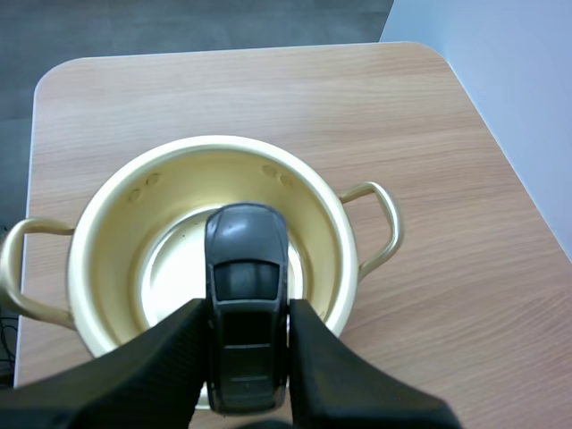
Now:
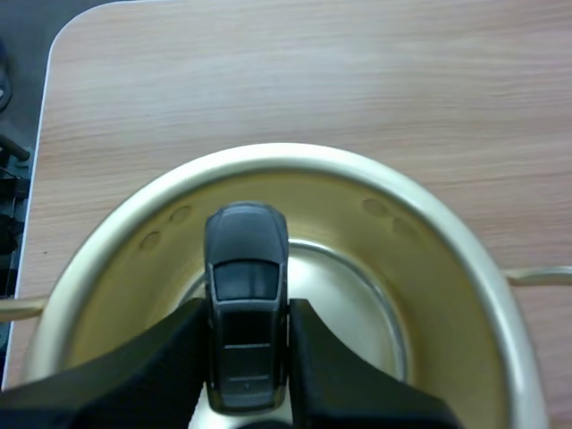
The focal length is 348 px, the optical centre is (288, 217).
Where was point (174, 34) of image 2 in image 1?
[132, 79]
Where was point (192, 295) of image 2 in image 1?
[159, 245]
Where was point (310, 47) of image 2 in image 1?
[231, 87]
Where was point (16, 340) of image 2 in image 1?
[27, 288]
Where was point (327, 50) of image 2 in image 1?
[242, 89]
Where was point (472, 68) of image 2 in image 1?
[339, 98]
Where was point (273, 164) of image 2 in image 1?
[209, 147]
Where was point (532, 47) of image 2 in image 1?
[375, 86]
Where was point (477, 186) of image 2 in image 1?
[345, 169]
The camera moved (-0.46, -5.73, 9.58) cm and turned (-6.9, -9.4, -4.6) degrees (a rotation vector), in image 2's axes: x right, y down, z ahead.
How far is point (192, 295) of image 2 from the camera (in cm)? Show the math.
Same point in image 1: (159, 245)
Lens distortion: small
With the camera's turn undone = (159, 245) rotated by (6.9, 9.4, 4.6) degrees = (221, 195)
Shift in y = 195 − 295 = -100 px
Pixels from centre = 195 − 217 = -22 px
Depth = (focal length × move down − pixels from centre × move ahead) / shift = (348 × (-5.73) − (-22) × 9.58) / (-100) = (-1994.04 − (-210.76)) / (-100) = -1783.28 / (-100) = 17.8 cm
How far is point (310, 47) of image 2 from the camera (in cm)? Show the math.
Same point in image 1: (231, 87)
Lens distortion: small
With the camera's turn undone = (231, 87) rotated by (6.9, 9.4, 4.6) degrees = (300, 36)
Shift in y = 36 − 47 = -11 px
Pixels from centre = 36 − 217 = -181 px
Depth = (focal length × move down − pixels from centre × move ahead) / shift = (348 × (-5.73) − (-181) × 9.58) / (-11) = (-1994.04 − (-1733.98)) / (-11) = -260.06 / (-11) = 23.6 cm
